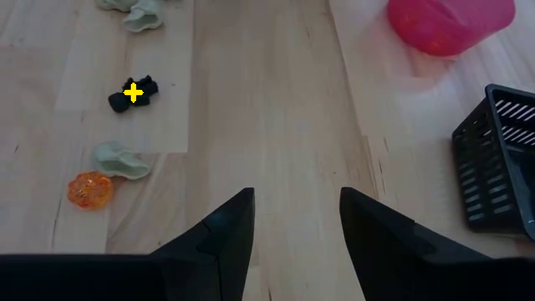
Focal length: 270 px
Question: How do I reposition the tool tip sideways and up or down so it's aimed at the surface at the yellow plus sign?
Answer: 110 mm to the left, 26 mm up

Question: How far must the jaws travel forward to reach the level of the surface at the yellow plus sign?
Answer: approx. 104 mm

